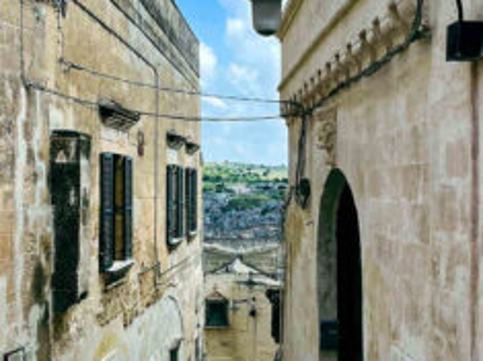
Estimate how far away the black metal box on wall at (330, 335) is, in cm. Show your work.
Edge pixels: (329, 319), (329, 351)
Real size ≈ 33.5 cm
Size in pixels = 351 - 319 = 32 px
Focal length ≈ 680 px
Depth = focal length · real size / size in pixels = 680 · 33.5 / 32 = 711.9 cm
